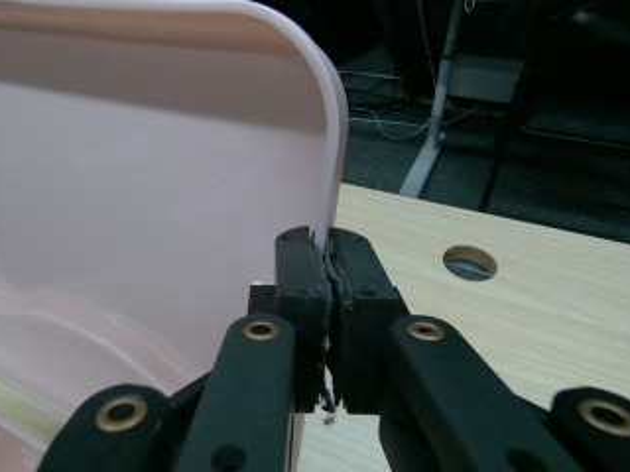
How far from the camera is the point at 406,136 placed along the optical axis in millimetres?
1905

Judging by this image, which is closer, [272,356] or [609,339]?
[272,356]

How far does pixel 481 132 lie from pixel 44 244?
1.981 metres

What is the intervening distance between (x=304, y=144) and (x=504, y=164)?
1799mm

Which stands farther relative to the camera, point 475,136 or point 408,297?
point 475,136

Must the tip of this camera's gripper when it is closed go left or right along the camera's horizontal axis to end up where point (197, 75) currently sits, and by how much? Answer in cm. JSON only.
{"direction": "left", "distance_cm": 3.6}

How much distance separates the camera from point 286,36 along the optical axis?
9.0 cm

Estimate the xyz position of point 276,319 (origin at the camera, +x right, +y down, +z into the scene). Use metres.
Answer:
(-0.007, 0.014, 0.071)

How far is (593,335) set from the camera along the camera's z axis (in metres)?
0.363

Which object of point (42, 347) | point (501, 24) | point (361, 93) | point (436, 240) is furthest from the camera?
point (361, 93)

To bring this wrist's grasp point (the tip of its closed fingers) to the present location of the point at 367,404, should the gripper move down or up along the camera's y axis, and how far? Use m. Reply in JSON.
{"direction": "down", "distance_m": 0.024}

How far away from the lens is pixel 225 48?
0.118 metres

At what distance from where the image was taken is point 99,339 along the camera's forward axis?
0.182m

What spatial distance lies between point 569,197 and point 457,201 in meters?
0.393

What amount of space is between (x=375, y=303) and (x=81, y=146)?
14.8 cm

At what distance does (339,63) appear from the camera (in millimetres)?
2228

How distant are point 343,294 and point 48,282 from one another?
175mm

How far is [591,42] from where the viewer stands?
0.945 metres

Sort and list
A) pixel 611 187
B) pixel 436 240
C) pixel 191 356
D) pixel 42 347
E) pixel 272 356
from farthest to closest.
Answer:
1. pixel 611 187
2. pixel 436 240
3. pixel 42 347
4. pixel 191 356
5. pixel 272 356

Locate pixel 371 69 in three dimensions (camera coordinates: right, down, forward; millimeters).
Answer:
(283, -851, 2213)

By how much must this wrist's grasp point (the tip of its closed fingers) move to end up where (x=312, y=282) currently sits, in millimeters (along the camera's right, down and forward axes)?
(0, 2, -33)

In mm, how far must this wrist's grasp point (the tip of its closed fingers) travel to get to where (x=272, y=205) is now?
28

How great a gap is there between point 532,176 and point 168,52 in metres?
1.771

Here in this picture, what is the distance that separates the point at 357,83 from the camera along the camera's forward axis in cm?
226.0

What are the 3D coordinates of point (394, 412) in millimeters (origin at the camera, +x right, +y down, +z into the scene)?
(13, 30, 74)

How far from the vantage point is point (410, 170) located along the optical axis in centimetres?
170.1

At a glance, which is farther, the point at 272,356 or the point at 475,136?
the point at 475,136
